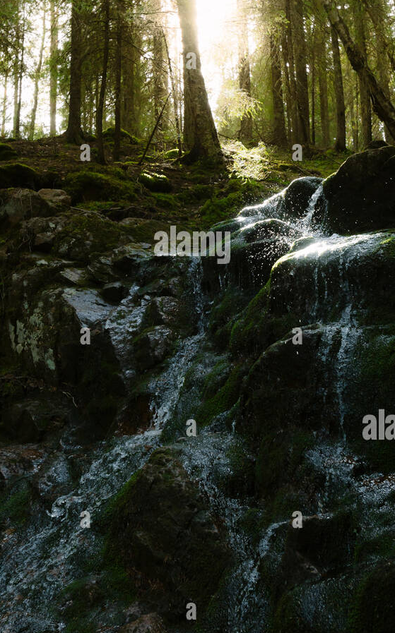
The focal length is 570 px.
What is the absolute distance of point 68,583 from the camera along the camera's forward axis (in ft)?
16.1

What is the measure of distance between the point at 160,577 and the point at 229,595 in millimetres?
578

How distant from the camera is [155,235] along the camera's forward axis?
9.75 meters

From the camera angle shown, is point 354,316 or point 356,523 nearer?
point 356,523

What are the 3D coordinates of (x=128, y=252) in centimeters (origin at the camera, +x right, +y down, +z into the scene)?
(-109, -102, 896)

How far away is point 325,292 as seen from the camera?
6029 mm

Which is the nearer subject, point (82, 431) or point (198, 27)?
point (82, 431)

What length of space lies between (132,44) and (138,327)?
26.5 ft

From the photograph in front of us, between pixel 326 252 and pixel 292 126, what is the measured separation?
42.7 feet

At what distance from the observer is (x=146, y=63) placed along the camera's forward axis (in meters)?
15.9

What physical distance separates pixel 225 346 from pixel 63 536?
2.82 metres

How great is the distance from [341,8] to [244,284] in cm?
1319

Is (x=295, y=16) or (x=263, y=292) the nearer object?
(x=263, y=292)

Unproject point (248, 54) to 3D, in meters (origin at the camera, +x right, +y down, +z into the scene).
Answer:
(1.35, -6.96, 14.65)

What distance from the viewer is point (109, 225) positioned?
946cm

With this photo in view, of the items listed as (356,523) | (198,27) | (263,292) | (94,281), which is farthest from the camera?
(198,27)

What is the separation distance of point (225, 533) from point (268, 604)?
64 cm

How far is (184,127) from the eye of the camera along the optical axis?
14.4 metres

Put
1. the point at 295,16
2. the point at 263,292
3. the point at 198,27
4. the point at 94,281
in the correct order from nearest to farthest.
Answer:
the point at 263,292
the point at 94,281
the point at 198,27
the point at 295,16

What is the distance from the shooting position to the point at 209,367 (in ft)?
22.1

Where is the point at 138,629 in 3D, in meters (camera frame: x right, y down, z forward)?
(-0.42, 2.20, 4.17)

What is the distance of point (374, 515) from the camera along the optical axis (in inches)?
163

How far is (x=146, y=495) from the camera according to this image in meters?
4.91
